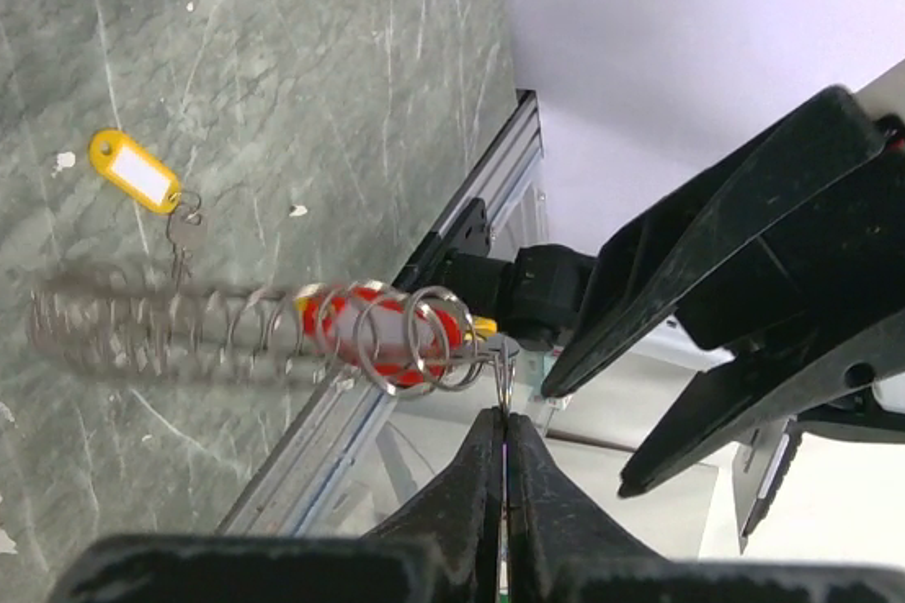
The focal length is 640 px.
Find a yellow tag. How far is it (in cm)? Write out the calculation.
Location: (118, 157)
Edges: (93, 139), (176, 203)
Apparent span = sqrt((176 - 93)**2 + (203 - 139)**2) = 105 px
True span ~ 4.6 cm
Distance from the camera = focal length * true span / apparent span = 640 * 4.6 / 105 = 28.0 cm
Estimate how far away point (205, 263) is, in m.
0.34
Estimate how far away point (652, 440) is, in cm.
21.4
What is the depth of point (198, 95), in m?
0.32
